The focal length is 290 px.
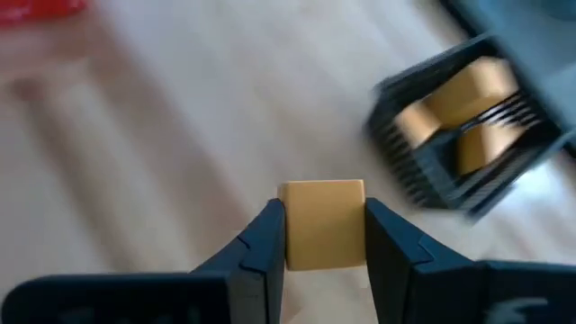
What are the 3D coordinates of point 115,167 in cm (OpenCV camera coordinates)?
(-11.5, 0.3, 18.8)

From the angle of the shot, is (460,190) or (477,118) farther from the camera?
(477,118)

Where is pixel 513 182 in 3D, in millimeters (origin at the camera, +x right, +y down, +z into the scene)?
(160, 14, 211)

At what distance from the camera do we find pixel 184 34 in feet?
0.774

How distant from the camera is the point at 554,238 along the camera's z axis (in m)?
0.278

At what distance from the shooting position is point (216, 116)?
220 mm

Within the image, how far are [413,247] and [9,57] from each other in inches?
10.45

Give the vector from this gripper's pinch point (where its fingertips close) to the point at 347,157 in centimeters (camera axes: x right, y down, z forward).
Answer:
(3.4, -2.3, 13.1)

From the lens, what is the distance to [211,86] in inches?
8.94

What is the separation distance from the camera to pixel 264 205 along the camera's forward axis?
20.8 cm

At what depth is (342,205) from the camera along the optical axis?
98 mm

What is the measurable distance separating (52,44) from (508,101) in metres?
0.377

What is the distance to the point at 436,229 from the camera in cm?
24.3

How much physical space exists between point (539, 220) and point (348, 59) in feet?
0.790

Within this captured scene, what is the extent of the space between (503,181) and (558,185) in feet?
0.479

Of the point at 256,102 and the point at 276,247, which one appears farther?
the point at 256,102

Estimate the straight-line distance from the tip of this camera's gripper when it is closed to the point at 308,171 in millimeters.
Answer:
118

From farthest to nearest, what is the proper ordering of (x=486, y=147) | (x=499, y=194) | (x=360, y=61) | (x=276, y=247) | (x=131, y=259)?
(x=360, y=61) → (x=486, y=147) → (x=499, y=194) → (x=131, y=259) → (x=276, y=247)

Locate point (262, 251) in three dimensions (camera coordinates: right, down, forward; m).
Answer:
(-0.007, 0.021, 0.069)

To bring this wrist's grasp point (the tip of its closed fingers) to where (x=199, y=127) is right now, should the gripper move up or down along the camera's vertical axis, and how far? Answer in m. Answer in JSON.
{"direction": "up", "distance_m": 0.045}

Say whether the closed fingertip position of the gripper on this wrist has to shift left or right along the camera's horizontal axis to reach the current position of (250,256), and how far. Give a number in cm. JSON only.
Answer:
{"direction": "left", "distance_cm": 2.0}

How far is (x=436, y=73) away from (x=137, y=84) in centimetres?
23.7

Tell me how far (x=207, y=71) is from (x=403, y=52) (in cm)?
19.9

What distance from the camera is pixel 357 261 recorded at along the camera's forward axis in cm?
9.2

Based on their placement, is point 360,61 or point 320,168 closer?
point 320,168

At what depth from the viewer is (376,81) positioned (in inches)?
10.92

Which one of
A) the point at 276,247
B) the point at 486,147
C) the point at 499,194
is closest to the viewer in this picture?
the point at 276,247
